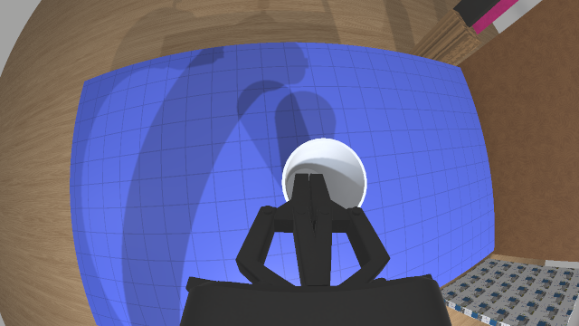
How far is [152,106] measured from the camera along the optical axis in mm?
301

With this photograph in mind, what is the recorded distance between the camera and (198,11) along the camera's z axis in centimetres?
120.5

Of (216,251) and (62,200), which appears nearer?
(216,251)

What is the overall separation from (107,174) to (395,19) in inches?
86.36

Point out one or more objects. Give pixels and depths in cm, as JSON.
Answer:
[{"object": "cup", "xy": [334, 168], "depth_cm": 26.7}]

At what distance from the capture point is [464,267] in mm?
325

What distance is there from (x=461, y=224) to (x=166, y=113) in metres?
0.618

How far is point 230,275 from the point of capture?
0.900 ft

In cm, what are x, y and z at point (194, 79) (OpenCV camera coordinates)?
(-16.4, -14.3, 31.8)

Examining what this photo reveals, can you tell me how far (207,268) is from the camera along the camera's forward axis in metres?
0.271

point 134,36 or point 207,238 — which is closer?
point 207,238

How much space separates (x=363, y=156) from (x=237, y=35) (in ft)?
4.220

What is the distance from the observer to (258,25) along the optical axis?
1.232 metres

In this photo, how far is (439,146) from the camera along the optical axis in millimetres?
361

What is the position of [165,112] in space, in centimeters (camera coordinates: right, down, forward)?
(-20.6, -8.3, 30.2)

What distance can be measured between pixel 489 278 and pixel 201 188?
191.5 centimetres

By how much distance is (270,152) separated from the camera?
313 mm

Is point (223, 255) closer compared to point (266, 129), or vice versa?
point (223, 255)
